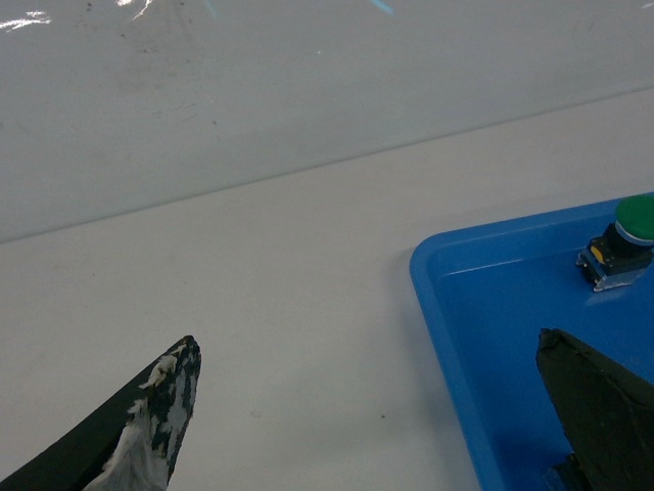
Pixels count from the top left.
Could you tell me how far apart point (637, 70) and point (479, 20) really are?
Approximately 22.0 centimetres.

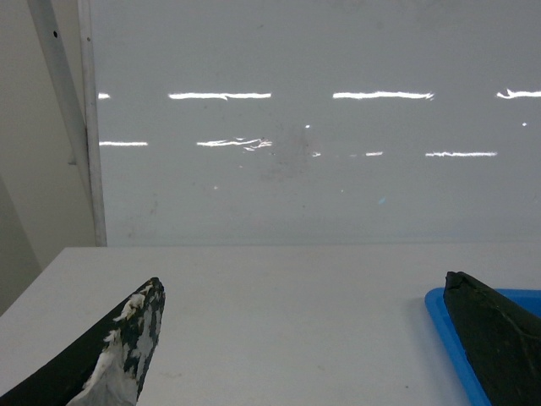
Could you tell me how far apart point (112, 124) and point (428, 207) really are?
Approximately 57.9 centimetres.

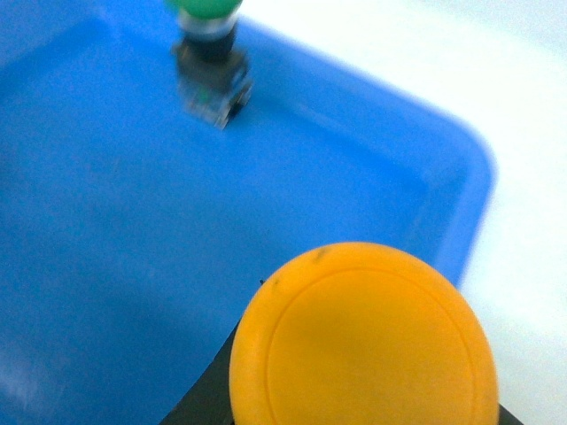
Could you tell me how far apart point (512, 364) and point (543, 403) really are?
Approximately 2.0 centimetres.

